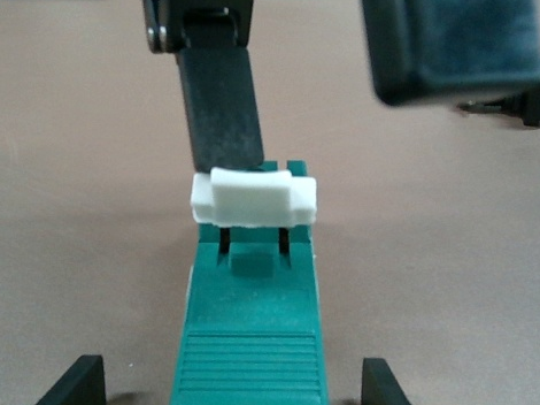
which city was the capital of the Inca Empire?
Cusco was the capital of the Inca Empire.
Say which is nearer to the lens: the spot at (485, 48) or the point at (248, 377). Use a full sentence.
Between the spot at (485, 48) and the point at (248, 377), the one that comes first in depth is the spot at (485, 48).
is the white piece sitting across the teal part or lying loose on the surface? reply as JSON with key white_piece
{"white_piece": "sitting across the teal part"}
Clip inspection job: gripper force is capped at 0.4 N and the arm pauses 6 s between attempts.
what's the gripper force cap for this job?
The gripper force is capped at 0.4 N.
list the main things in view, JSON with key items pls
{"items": ["teal plastic part", "white plastic piece", "black strip with a hinged end", "dark block at top right", "black pieces at bottom edge", "brownish-grey surface"]}
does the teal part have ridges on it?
Yes, there are horizontal ridges on its lower section.
